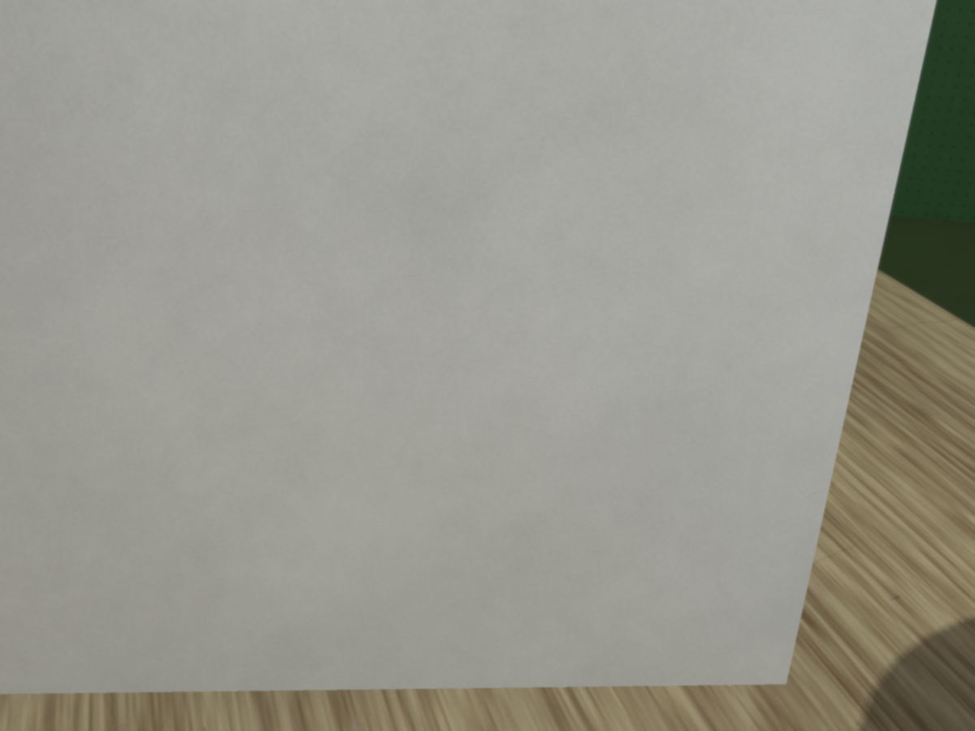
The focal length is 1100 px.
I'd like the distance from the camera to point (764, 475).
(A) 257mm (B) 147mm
(A)
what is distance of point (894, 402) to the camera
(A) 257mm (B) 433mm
(B)
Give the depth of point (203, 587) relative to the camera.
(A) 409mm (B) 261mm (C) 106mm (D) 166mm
(B)
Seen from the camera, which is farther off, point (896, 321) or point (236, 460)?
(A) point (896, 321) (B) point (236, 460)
(A)
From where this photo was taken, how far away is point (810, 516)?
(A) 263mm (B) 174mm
(A)
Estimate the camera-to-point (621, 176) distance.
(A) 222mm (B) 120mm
(A)
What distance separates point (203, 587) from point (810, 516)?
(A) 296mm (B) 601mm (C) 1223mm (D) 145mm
(D)
